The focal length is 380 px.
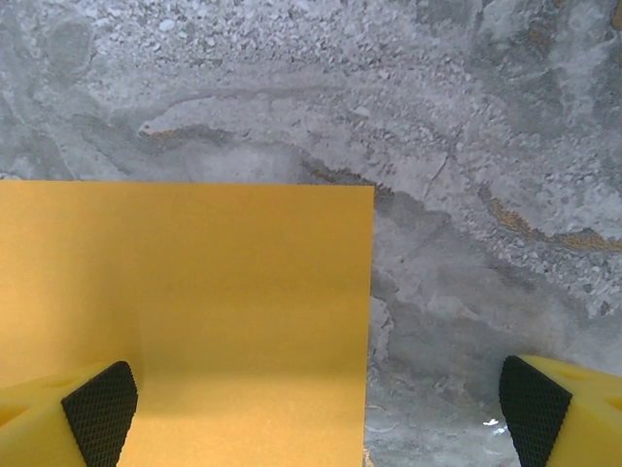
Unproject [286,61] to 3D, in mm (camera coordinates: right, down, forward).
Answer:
(-6, -39, 86)

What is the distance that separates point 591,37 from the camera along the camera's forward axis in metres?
0.082

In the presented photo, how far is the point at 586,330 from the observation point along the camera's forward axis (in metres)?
0.092

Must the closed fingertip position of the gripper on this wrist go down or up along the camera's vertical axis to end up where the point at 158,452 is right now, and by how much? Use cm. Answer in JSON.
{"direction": "down", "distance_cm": 2.4}

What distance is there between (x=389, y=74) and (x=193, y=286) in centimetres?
6.8

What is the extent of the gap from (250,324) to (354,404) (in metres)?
0.034

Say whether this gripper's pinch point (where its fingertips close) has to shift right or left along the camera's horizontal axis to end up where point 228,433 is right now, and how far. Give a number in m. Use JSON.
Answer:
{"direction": "left", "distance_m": 0.023}

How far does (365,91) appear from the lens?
8.6cm

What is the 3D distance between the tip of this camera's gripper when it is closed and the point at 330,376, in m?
0.005

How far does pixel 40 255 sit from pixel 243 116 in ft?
0.204

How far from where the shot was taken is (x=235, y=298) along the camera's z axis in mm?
94

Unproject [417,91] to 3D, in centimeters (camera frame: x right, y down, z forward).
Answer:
(2.4, -3.2, 8.6)

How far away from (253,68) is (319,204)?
3.5 cm

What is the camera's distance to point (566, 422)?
71 mm

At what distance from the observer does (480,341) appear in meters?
0.094

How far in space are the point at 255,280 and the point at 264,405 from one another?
0.034 metres

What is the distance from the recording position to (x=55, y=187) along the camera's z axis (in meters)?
0.092

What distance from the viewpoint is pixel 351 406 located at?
9.8cm

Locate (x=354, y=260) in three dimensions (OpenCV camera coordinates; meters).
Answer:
(0.010, 0.006, 0.092)

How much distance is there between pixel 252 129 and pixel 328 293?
43 mm

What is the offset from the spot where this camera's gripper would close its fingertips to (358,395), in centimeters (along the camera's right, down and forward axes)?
(1.1, 0.6, 0.4)

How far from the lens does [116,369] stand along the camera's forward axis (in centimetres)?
8.7
